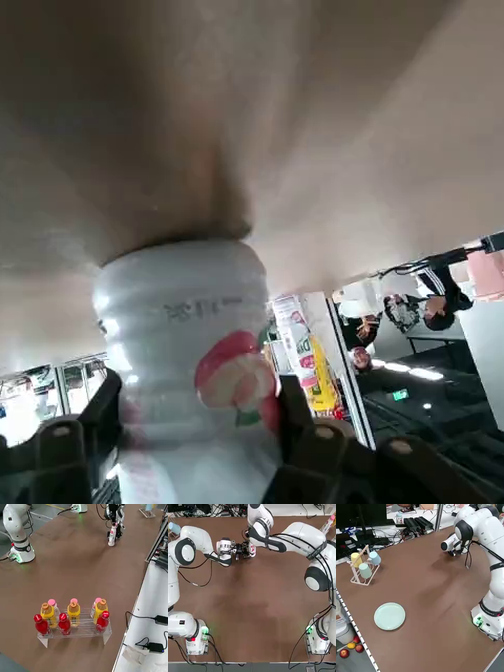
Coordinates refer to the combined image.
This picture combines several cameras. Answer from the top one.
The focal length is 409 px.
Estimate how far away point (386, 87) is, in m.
0.066
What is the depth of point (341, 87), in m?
0.063
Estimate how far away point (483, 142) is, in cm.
10.9
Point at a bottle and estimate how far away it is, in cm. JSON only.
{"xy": [188, 347], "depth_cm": 11.6}
